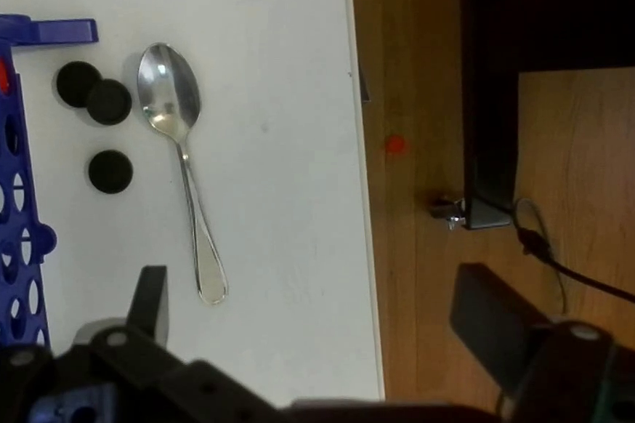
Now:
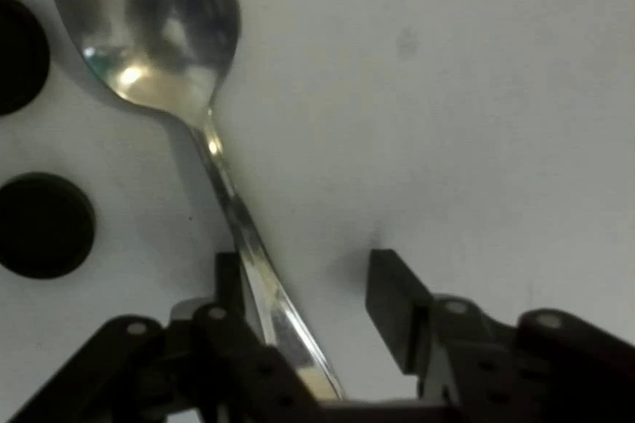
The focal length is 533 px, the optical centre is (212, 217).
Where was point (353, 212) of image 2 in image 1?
[237, 190]
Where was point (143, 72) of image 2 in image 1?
[163, 118]
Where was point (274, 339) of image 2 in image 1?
[197, 241]
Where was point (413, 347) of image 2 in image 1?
on the gripper
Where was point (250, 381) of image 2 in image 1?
on the gripper
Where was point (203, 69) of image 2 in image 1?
[184, 122]
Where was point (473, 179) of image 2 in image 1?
[288, 185]
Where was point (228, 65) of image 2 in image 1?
[194, 122]
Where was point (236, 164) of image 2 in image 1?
[192, 161]
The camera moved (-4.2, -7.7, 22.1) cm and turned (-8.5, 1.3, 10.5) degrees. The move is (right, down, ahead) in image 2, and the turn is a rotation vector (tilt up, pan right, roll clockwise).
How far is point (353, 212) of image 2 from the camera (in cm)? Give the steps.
Match in image 1: (237, 190)
Lens distortion: small
Corrected for the turn = (237, 190) rotated by (8.5, -1.3, -10.5) degrees = (213, 107)
Shift in x = 213 - 353 = -140 px
Pixels from centre = 213 - 212 = 1 px
Depth = (focal length · move right - pixels from centre · move ahead) / shift = (533 · (-4.2) - 1 · 22.1) / (-140) = (-2238.6 - 22.1) / (-140) = -2260.7 / (-140) = 16.1 cm
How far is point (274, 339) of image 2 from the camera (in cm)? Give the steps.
Match in image 1: (197, 241)
Lens distortion: small
Corrected for the turn = (197, 241) rotated by (8.5, -1.3, -10.5) degrees = (182, 166)
Shift in y = 166 - 339 = -173 px
Pixels from centre = 166 - 217 = -51 px
Depth = (focal length · move down - pixels from centre · move ahead) / shift = (533 · (-7.7) - (-51) · 22.1) / (-173) = (-4104.1 - (-1127.1)) / (-173) = -2977 / (-173) = 17.2 cm
